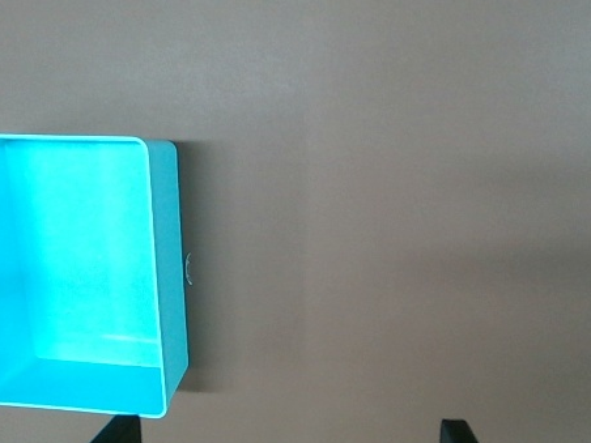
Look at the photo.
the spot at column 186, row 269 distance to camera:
0.650 metres.
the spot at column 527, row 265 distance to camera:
0.585 metres.
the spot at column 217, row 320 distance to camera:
0.658 metres.
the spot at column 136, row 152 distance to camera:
0.630 metres.
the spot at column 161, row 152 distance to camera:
0.573 metres.
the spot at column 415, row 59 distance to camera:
0.561 metres.
